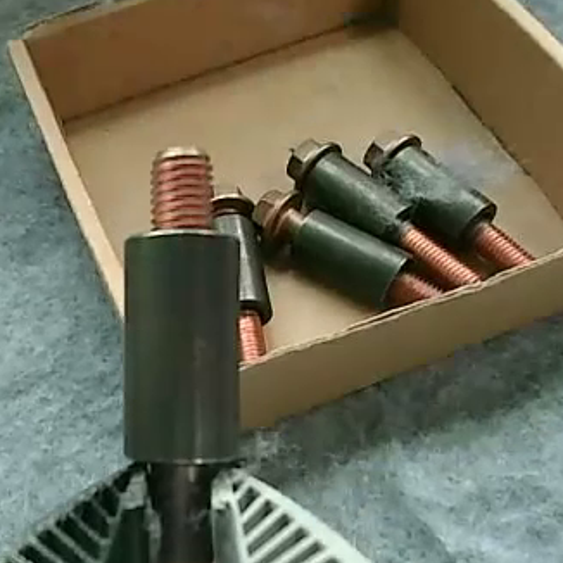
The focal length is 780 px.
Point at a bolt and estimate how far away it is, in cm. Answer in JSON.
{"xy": [460, 215], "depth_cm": 24.1}
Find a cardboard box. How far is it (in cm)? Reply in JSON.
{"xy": [240, 61], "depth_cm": 32.2}
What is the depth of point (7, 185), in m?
0.299
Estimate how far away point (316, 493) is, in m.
0.216
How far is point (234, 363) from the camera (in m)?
0.125
